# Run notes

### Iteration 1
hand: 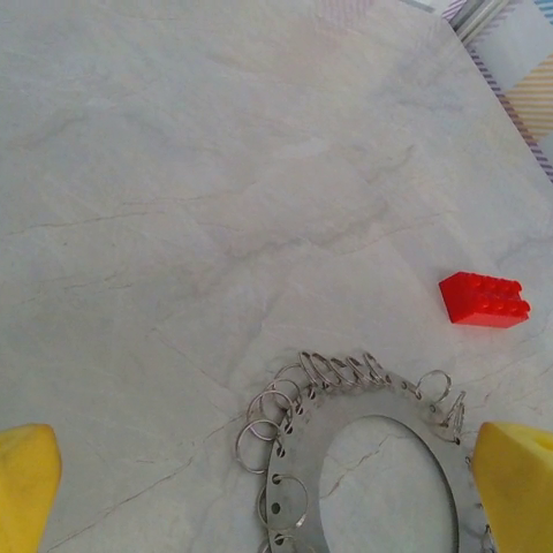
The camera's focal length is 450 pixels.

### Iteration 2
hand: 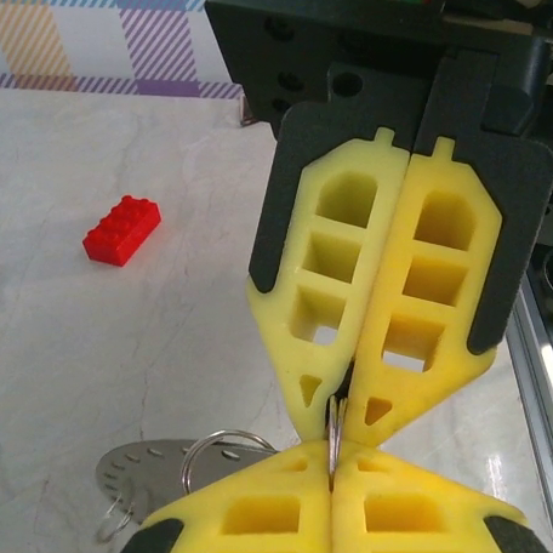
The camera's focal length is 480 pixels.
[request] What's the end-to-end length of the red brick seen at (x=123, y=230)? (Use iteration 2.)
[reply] My estimate is 69 mm.
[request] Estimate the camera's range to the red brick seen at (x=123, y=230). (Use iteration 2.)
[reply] 381 mm.
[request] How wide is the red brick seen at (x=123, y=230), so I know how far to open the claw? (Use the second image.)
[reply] Around 36 mm across.
